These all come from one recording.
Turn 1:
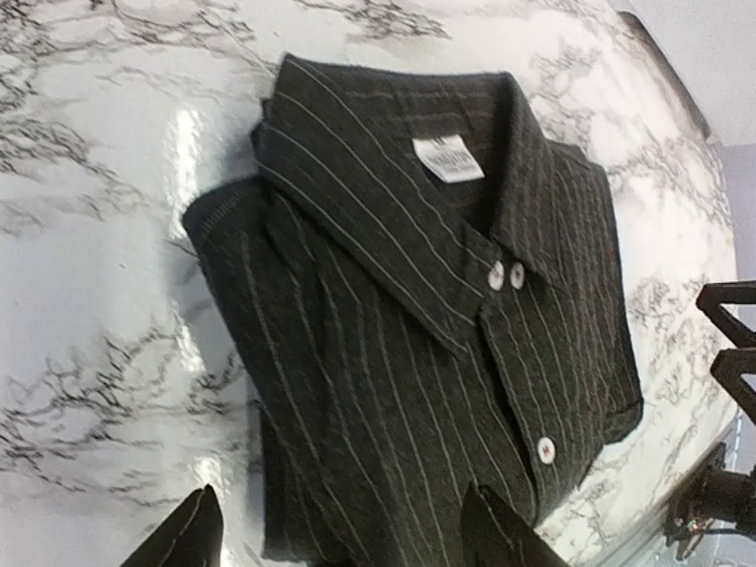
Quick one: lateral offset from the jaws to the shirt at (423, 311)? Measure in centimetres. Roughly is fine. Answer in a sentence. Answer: The off-center distance of the shirt at (423, 311) from the gripper centerline is 3 cm right.
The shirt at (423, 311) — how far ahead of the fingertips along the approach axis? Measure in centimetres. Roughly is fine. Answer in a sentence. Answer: Along the gripper's pointing direction, the shirt at (423, 311) lies ahead of the fingertips by 7 cm.
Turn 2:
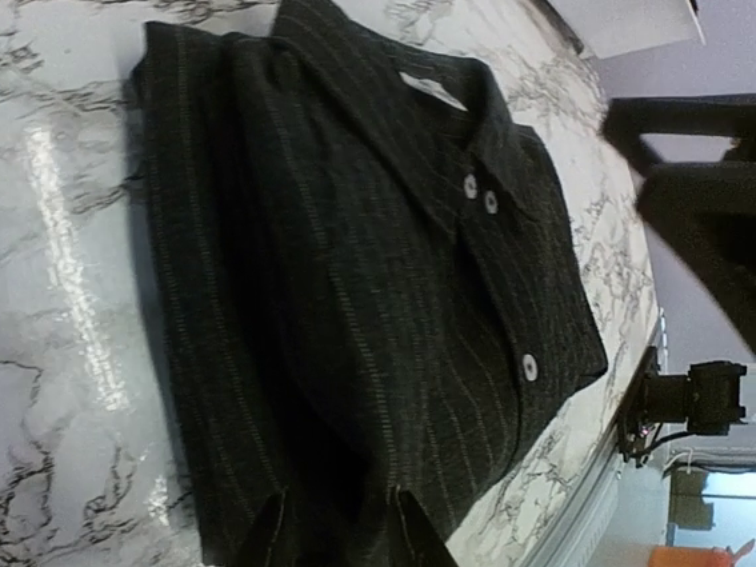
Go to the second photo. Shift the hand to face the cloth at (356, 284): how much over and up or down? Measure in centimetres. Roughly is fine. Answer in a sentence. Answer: For the TCP to aim directly at the cloth at (356, 284), the required in-plane correction is 0 cm right and 3 cm up.
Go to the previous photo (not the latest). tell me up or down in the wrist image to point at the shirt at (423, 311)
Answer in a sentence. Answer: Seen from the hand camera, aiming at the shirt at (423, 311) calls for a shift up.
